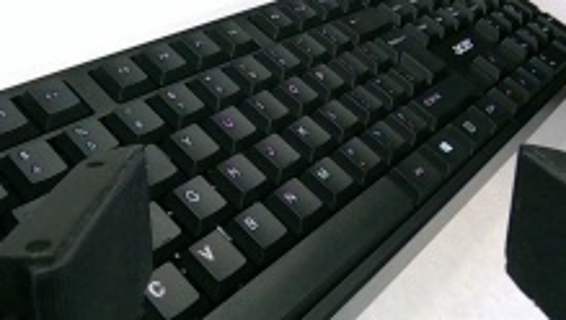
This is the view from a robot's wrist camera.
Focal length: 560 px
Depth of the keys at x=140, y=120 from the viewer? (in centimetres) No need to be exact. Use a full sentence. The keys at x=140, y=120 lie at roughly 19 centimetres from the camera.
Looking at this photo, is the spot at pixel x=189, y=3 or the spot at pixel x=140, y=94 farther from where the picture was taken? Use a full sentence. Of the spot at pixel x=189, y=3 and the spot at pixel x=140, y=94, the camera is farther from the spot at pixel x=189, y=3.
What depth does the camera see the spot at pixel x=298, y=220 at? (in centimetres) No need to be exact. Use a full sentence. In camera coordinates, the spot at pixel x=298, y=220 has a depth of 19 centimetres.
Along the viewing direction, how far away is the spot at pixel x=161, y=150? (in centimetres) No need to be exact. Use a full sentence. Along the camera's viewing axis, the spot at pixel x=161, y=150 is 19 centimetres out.
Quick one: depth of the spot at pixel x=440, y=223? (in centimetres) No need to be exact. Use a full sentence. Measured from the camera, the spot at pixel x=440, y=223 is 23 centimetres away.
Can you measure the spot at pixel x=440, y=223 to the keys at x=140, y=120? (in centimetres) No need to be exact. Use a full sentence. The spot at pixel x=440, y=223 and the keys at x=140, y=120 sit about 13 centimetres from each other.
